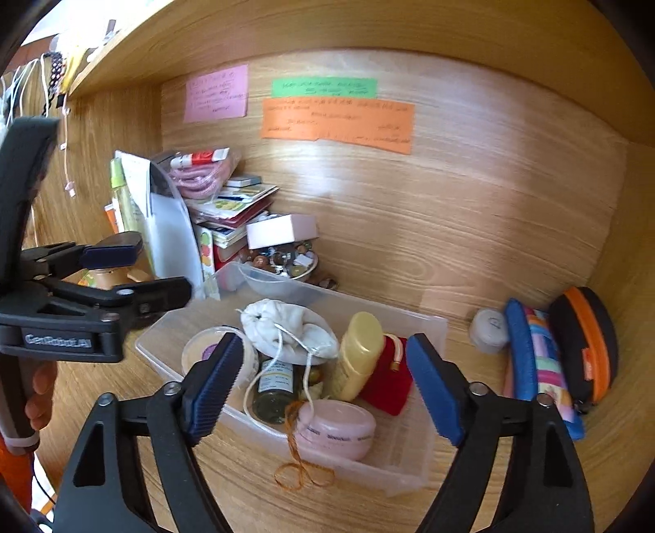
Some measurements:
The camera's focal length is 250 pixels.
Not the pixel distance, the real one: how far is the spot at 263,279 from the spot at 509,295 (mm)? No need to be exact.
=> Close to 341 millimetres.
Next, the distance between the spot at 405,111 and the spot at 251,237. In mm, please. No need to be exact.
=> They're about 251 millimetres apart.
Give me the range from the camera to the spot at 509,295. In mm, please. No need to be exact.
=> Close to 292 millimetres.
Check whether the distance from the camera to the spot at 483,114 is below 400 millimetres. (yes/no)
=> yes
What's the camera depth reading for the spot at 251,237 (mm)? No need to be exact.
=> Roughly 324 millimetres from the viewpoint.
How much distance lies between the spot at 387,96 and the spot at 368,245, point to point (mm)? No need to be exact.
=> Just about 201 millimetres.
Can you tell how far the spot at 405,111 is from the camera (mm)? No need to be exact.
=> The spot at 405,111 sits about 238 millimetres away.
